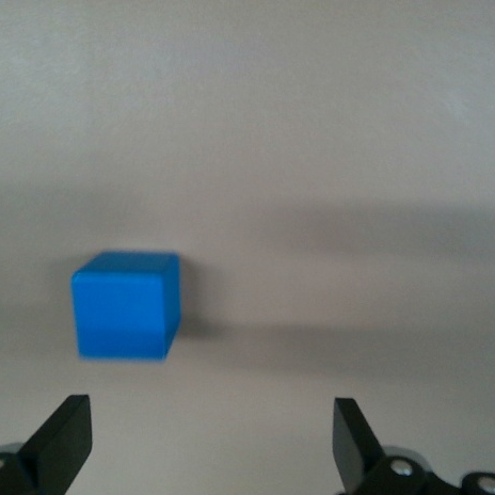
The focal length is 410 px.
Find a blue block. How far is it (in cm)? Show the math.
Location: (127, 303)
Edge pixels: (73, 306), (180, 306)
Span in the image = 180 - 73 = 107 px
Real span ~ 6.2 cm
Distance = focal length * real span / span in the image = 410 * 6.2 / 107 = 23.8 cm
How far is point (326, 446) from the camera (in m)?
0.297
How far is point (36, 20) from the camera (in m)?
0.222
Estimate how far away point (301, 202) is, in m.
0.248
